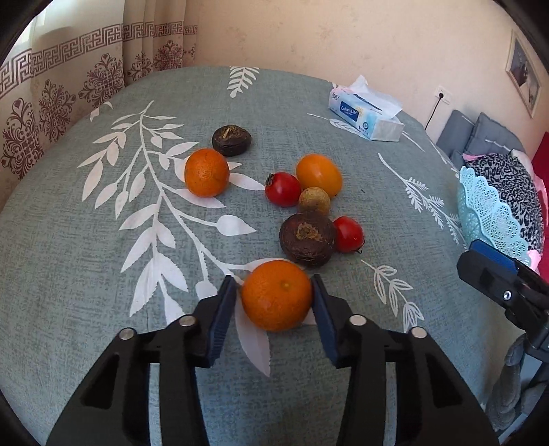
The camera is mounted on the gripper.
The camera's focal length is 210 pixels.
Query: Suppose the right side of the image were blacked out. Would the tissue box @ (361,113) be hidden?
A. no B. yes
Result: B
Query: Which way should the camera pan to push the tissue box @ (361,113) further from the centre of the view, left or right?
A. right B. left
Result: B
